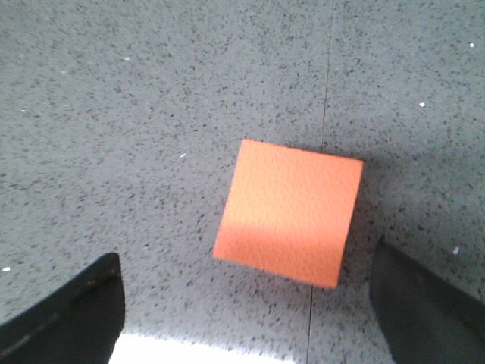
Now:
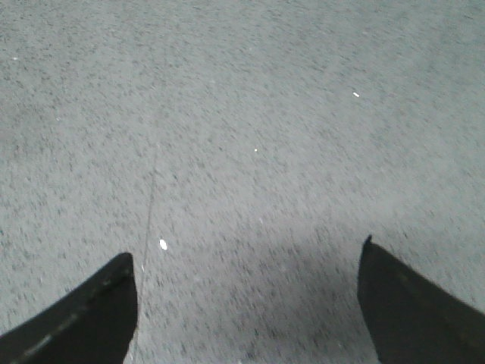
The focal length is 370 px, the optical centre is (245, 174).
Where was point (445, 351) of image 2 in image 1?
on the gripper
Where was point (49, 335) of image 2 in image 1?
on the gripper
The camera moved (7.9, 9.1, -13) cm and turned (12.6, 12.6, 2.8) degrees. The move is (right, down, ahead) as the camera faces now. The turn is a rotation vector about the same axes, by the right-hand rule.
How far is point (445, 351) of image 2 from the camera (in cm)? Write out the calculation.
Match in image 1: it moves with the camera, so can't triangulate
Estimated depth ≈ 7.0 cm
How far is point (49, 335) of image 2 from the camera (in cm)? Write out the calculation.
Match in image 1: it moves with the camera, so can't triangulate
Estimated depth ≈ 7.3 cm
